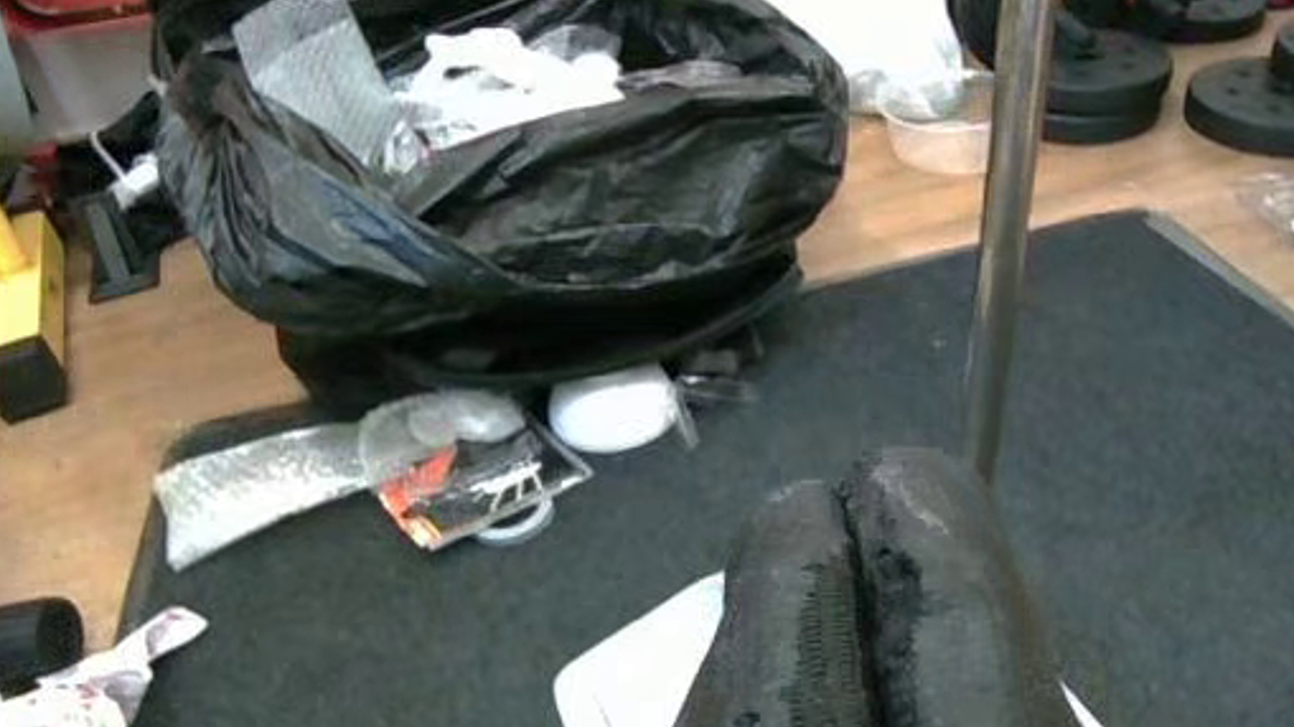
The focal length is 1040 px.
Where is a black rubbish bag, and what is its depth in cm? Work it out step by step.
Pixel: (596, 240)
Edge pixels: (180, 211), (837, 70)
Apparent size = sqrt((837 - 180)**2 + (211 - 70)**2) = 672 px
Physical size ~ 48.6 cm
Distance from the camera = focal length * physical size / apparent size = 1040 * 48.6 / 672 = 75.2 cm
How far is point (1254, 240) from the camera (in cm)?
100.5
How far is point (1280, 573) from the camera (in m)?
0.68
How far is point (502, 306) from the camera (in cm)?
71.4
